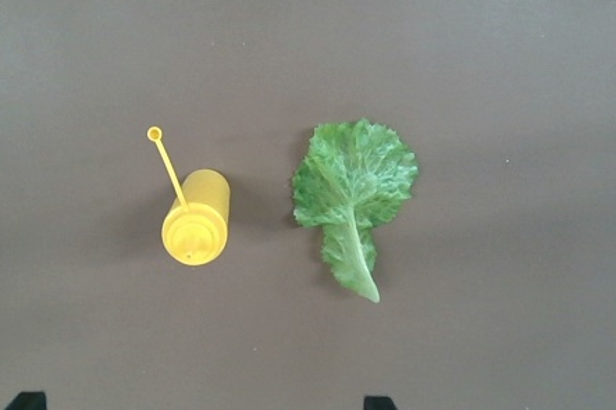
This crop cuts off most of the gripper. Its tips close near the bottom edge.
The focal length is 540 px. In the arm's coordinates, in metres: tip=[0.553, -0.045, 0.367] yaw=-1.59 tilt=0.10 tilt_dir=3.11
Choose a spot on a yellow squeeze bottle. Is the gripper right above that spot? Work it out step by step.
Yellow squeeze bottle: at (193, 230)
Where the gripper would land: (227, 224)
Offset right in the image: about -0.023 m
Offset up in the image: about 0.001 m
Image right, in the arm's axes = (cos(yaw), sin(yaw)) = (cos(-1.59), sin(-1.59)) = (-0.019, -1.000)
Image up, in the arm's axes = (-sin(yaw), cos(yaw)) = (1.000, -0.019)
Move = offset right * image right + offset up * image up = -0.023 * (-0.019, -1.000) + 0.001 * (1.000, -0.019) = (0.001, 0.023) m
New position = tip + move = (0.553, -0.045) + (0.001, 0.023) = (0.554, -0.022) m
Length of the move = sqrt(0.001^2 + 0.023^2) = 0.023 m
Lined up (within 0.02 m)? 0.023 >= 0.02, so no
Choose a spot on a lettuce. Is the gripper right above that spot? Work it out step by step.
Lettuce: at (358, 171)
Where the gripper would land: (227, 224)
Offset right in the image: about 0.121 m
Offset up in the image: about 0.018 m
Image right, in the arm's axes = (cos(yaw), sin(yaw)) = (cos(-1.59), sin(-1.59)) = (-0.019, -1.000)
Image up, in the arm's axes = (-sin(yaw), cos(yaw)) = (1.000, -0.019)
Move = offset right * image right + offset up * image up = 0.121 * (-0.019, -1.000) + 0.018 * (1.000, -0.019) = (0.016, -0.121) m
New position = tip + move = (0.553, -0.045) + (0.016, -0.121) = (0.569, -0.166) m
Length of the move = sqrt(0.016^2 + (-0.121)^2) = 0.122 m
Lined up (within 0.02 m)? 0.122 >= 0.02, so no
